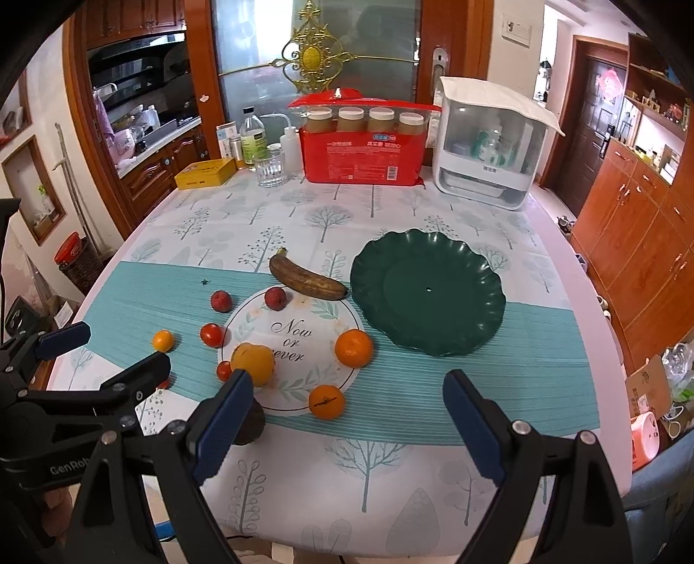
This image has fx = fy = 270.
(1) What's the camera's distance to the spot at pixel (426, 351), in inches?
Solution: Approximately 12.2 in.
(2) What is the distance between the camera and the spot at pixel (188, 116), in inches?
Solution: Looks like 57.5 in.
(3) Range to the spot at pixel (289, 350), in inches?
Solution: About 13.3 in from the camera.
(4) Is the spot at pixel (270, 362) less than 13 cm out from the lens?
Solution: No.
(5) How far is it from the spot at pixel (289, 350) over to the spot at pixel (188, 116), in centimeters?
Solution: ~223.9 cm
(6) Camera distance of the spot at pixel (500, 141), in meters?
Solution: Roughly 0.452 m.
